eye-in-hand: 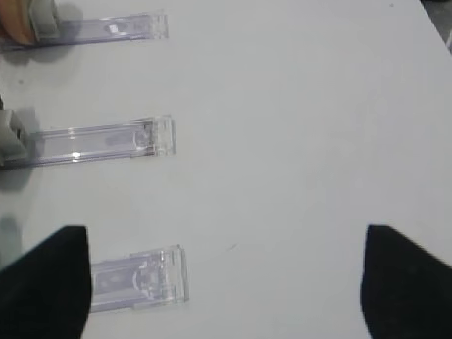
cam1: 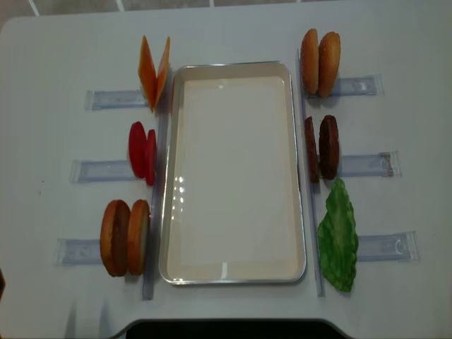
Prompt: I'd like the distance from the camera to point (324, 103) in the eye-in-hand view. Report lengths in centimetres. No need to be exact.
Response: 40 cm or so.

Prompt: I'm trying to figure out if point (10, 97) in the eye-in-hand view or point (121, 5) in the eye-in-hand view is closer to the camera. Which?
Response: Point (10, 97) in the eye-in-hand view is in front.

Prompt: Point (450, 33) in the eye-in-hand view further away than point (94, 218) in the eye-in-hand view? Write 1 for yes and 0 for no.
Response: 1

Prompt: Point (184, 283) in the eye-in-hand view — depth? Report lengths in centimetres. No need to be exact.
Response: I'd say 30 cm.

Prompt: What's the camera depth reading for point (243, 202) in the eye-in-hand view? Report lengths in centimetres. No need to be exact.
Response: It's 34 cm away.

